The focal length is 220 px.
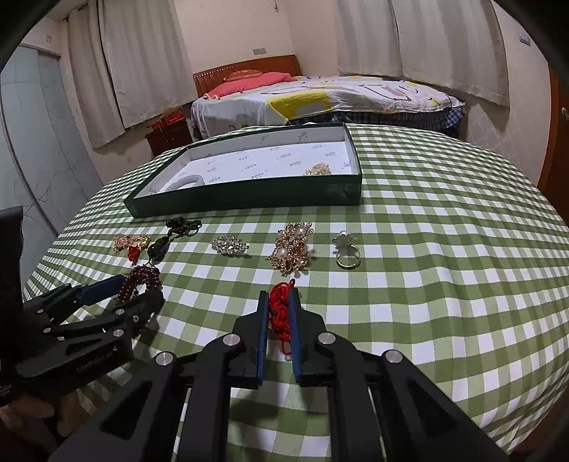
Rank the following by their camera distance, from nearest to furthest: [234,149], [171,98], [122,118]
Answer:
[234,149]
[122,118]
[171,98]

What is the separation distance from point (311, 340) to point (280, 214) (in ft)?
0.52

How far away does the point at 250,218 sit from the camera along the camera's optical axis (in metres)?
0.23

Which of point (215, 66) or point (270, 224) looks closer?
point (270, 224)

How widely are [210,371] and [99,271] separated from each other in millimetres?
264

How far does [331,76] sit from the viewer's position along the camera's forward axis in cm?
185.5

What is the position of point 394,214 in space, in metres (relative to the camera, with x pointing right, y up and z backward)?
(0.114, 0.029, -0.189)

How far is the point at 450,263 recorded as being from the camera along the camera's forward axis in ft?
0.44

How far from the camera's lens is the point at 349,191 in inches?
7.76

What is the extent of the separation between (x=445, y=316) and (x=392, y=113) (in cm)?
91.9

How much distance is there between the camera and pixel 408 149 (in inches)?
11.64

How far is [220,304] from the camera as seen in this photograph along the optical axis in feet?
0.51

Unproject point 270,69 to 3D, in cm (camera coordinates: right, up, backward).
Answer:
(-9.0, 218.3, -207.8)

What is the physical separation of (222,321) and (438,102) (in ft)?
4.69

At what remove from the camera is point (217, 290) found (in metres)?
0.16

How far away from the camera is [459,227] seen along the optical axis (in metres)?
0.16

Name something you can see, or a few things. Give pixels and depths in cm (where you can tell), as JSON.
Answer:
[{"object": "pearl brooch", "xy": [292, 249], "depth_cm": 16.8}, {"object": "ring", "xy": [347, 254]}, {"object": "beads", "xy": [142, 275], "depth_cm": 16.6}, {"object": "red knotted cord charm", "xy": [277, 302]}, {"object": "silver brooch", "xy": [229, 246], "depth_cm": 19.6}]

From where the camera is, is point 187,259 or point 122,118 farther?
point 122,118
